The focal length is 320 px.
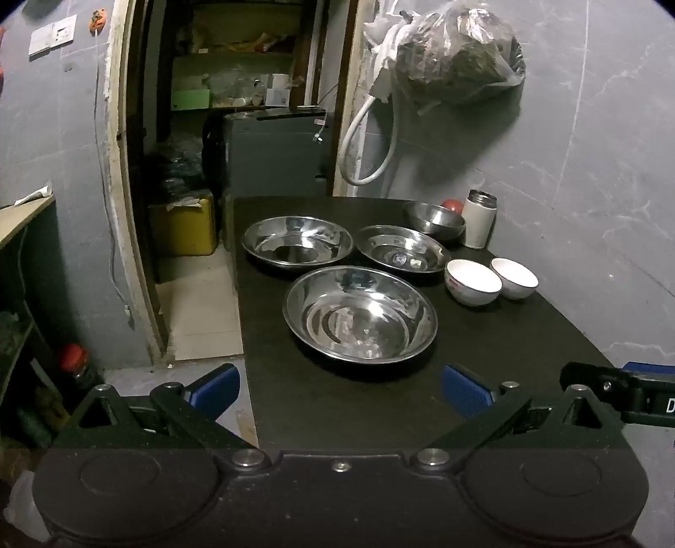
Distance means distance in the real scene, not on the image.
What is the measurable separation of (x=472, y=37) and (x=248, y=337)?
0.594m

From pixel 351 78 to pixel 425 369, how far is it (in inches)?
34.87

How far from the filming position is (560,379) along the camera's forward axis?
0.312m

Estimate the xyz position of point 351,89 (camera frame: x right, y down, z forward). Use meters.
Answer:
(0.028, -0.615, 0.829)

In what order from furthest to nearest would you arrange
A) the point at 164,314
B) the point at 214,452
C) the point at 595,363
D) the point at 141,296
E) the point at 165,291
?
the point at 165,291, the point at 164,314, the point at 141,296, the point at 595,363, the point at 214,452

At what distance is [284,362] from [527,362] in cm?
28.7

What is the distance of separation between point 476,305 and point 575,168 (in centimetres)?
29.4

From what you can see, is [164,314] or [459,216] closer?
[459,216]

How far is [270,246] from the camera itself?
18.62 inches

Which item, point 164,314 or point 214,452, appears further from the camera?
point 164,314

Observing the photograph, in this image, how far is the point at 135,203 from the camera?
0.856m

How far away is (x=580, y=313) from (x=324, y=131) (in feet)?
3.590

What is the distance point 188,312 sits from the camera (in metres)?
1.409

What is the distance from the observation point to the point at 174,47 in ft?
4.300

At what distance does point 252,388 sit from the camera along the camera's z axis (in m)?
0.267

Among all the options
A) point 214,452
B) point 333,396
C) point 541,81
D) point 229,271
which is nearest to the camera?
point 214,452

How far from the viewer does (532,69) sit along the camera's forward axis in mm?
398

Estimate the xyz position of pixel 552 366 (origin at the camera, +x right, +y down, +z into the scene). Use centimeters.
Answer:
(27.1, 9.8, 33.3)

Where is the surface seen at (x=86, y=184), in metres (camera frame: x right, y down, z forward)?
(-0.760, -0.314, 0.669)

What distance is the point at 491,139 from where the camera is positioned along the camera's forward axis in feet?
1.798

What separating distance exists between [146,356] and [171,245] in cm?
84.9

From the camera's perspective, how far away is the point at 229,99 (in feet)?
5.501

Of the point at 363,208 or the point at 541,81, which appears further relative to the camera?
the point at 363,208
